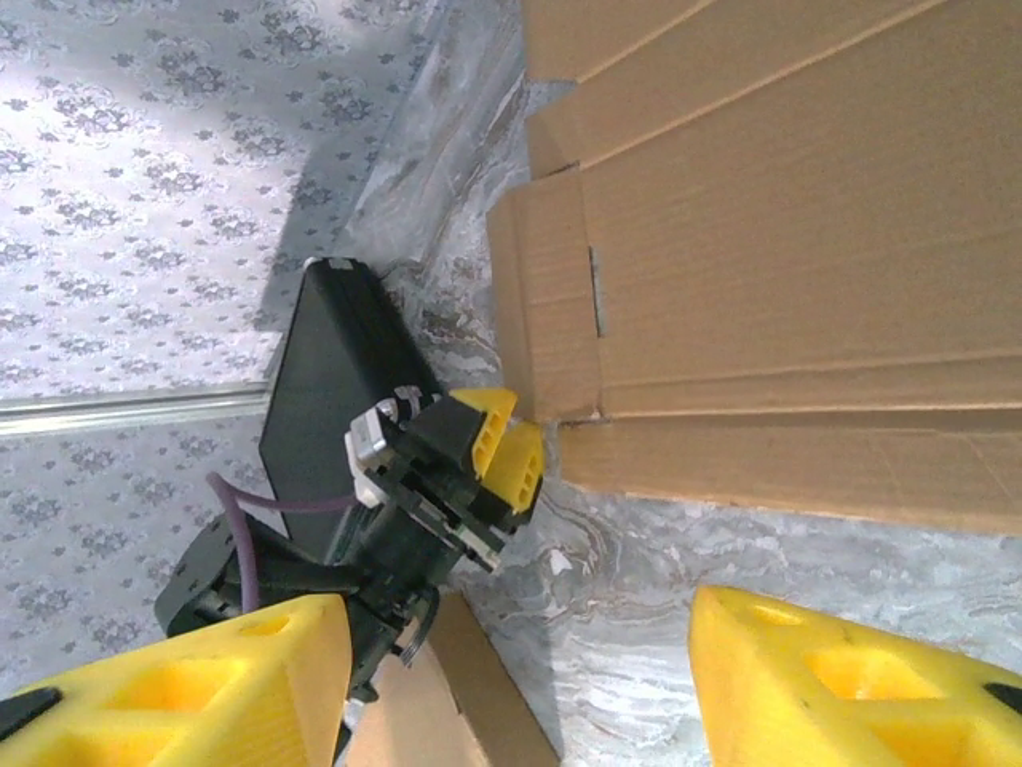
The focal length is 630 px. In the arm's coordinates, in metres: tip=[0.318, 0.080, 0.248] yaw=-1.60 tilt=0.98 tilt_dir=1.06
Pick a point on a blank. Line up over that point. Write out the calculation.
Blank: at (799, 240)
Going straight down, the gripper lands at: (1010, 453)
Offset right in the image ≈ -0.080 m
Offset up in the image ≈ 0.091 m
Image right, in the arm's axes = (cos(yaw), sin(yaw)) = (cos(-1.60), sin(-1.60)) = (-0.029, -1.000)
Image up, in the arm's axes = (-sin(yaw), cos(yaw)) = (1.000, -0.029)
Move = offset right * image right + offset up * image up = -0.080 * (-0.029, -1.000) + 0.091 * (1.000, -0.029) = (0.093, 0.077) m
Goal = tip + move = (0.318, 0.080) + (0.093, 0.077) = (0.411, 0.157) m
Distance to move = sqrt(0.093^2 + 0.077^2) = 0.121 m
Lined up to begin with (within 0.02 m)? 0.121 >= 0.02, so no
